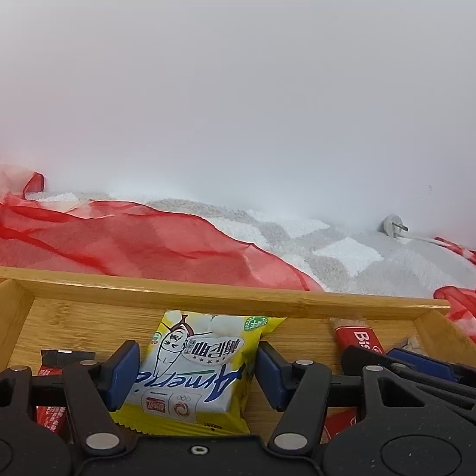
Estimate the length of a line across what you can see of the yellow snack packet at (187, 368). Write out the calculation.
Real size ≈ 4.9 cm
Edges: (146, 355), (248, 387)
Apparent size = √((248 - 146)² + (387 - 355)²) = 107 px
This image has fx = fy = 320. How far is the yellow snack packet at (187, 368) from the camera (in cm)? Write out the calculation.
Distance = focal length × real size / apparent size = 320 × 4.9 / 107 = 14.7 cm
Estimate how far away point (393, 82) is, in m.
0.27
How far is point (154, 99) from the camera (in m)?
0.30
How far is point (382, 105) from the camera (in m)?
0.29
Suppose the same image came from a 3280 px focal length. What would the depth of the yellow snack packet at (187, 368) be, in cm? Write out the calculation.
Distance = focal length × real size / apparent size = 3280 × 4.9 / 107 = 150.2 cm
